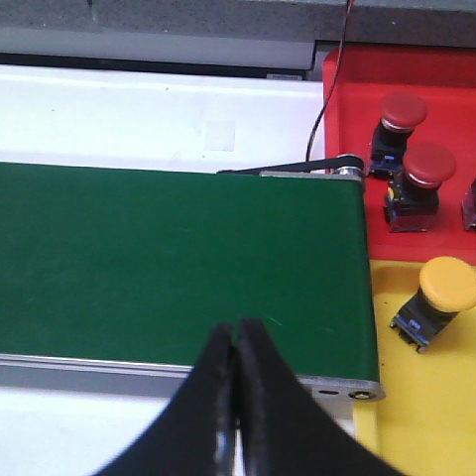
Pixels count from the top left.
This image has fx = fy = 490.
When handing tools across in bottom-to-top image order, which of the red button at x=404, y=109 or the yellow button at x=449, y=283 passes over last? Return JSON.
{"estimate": "the red button"}
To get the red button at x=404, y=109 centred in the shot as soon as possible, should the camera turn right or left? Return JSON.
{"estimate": "right"}
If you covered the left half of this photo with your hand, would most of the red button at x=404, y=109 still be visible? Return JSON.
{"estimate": "yes"}
